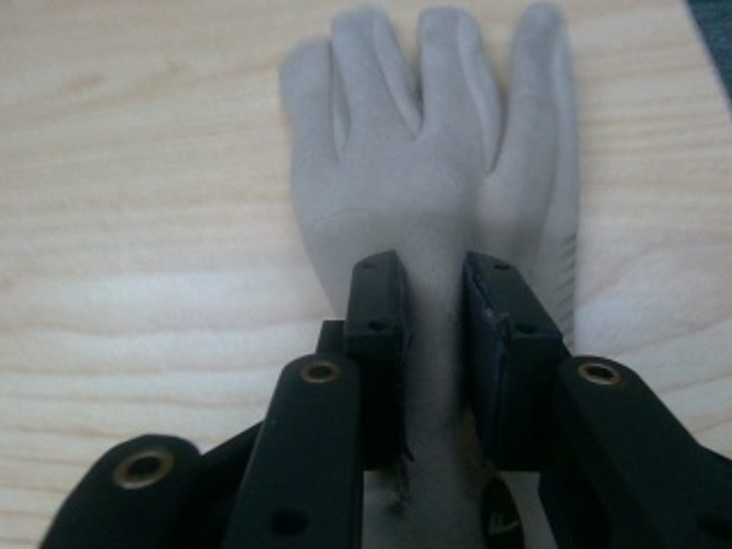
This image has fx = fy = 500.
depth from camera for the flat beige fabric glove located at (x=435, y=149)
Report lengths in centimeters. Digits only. 12.8
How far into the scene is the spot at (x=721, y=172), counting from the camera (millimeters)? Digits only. 138
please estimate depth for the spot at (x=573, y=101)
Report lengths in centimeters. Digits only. 14.6
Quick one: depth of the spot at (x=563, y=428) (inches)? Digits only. 2.6
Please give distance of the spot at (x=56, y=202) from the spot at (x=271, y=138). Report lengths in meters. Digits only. 0.079
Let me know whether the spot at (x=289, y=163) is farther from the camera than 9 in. no
